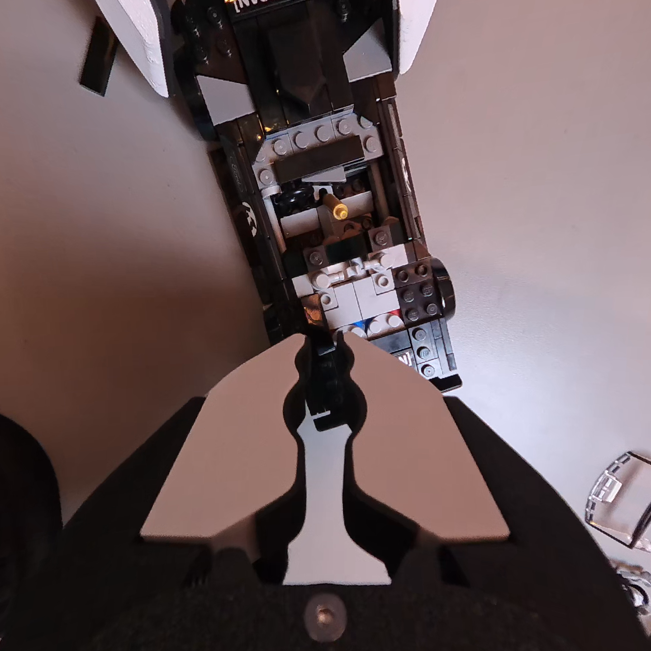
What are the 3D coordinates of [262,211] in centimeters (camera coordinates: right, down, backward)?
(-2.4, -4.1, -14.0)

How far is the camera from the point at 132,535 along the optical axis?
0.060 meters

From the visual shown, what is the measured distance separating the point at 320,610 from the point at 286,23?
0.155 metres

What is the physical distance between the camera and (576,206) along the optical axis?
0.175 meters

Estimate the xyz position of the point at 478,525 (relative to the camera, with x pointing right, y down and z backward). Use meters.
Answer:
(0.027, 0.036, -0.062)

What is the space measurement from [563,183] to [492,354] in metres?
0.083

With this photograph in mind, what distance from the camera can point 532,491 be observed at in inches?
2.68

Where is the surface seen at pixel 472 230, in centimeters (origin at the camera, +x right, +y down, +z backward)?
(6.7, -4.3, -17.3)

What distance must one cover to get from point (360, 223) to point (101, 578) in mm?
138

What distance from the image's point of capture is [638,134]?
172 mm

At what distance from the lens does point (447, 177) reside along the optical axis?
0.551ft

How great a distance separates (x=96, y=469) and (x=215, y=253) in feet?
0.400

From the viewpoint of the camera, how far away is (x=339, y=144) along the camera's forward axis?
13.7 centimetres

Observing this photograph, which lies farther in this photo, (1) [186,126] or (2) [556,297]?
(2) [556,297]

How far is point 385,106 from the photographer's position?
13.6 cm

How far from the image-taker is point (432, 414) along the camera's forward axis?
88 mm

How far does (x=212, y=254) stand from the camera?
165 millimetres

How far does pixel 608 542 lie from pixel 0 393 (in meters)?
0.336

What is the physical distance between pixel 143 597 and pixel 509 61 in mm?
214
